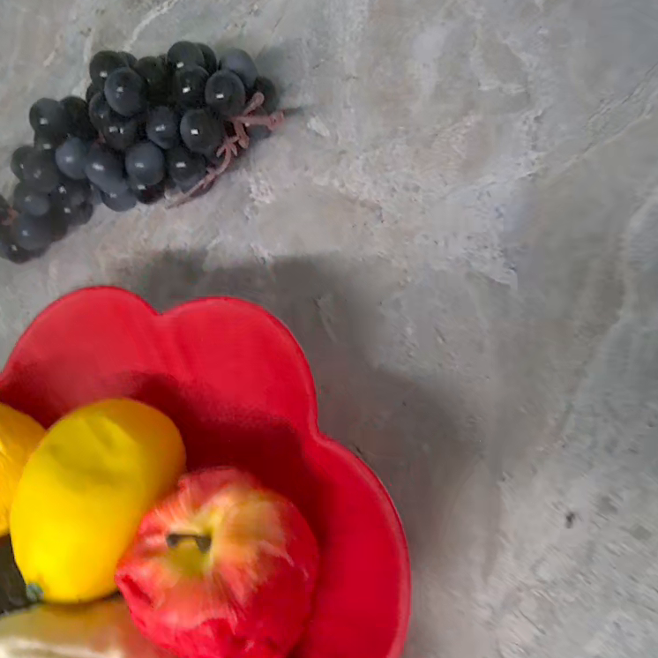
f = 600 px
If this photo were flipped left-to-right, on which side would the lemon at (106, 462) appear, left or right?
right
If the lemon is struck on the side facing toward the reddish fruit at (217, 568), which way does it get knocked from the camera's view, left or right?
left
